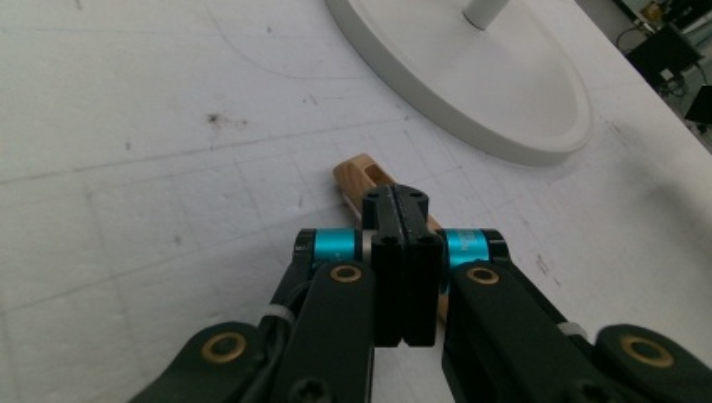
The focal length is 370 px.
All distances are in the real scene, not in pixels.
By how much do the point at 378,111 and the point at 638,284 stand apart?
16.8cm

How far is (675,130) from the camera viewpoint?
379 mm

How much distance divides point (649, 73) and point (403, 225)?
3154 millimetres

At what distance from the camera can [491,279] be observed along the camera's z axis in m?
0.069

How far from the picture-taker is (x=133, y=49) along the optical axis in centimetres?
12.2

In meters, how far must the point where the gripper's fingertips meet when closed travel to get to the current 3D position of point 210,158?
0.059

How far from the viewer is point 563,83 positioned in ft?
0.849

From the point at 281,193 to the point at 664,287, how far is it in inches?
8.72

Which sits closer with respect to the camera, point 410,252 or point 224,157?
point 410,252

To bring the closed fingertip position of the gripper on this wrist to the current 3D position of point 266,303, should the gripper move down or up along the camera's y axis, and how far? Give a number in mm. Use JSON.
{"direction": "down", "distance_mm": 21}

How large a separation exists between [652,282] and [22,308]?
26.7 cm

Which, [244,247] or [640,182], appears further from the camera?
[640,182]

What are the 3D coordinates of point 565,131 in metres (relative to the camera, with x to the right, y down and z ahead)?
(0.125, -0.042, 0.218)

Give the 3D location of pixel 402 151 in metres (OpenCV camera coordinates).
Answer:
(0.020, -0.021, 0.158)

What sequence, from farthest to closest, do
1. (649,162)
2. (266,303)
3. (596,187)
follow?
(649,162) → (596,187) → (266,303)

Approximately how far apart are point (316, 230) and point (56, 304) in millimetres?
59

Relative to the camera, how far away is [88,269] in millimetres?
86

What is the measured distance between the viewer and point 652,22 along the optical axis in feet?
12.024

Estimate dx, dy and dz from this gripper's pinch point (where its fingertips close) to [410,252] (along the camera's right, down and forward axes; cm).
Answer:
(0.2, 0.3, -3.7)

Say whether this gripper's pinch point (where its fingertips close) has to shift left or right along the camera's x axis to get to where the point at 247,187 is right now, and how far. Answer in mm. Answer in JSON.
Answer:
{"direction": "left", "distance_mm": 44}

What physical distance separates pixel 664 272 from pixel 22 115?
11.87 inches

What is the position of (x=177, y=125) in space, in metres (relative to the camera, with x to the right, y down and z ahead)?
(-0.057, -0.024, 0.115)

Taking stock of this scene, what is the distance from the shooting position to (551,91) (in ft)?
0.786

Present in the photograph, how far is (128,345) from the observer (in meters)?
0.082

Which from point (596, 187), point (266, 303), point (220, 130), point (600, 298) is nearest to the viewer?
point (266, 303)

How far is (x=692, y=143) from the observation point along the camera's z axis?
382 millimetres

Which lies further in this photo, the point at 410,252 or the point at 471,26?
the point at 471,26
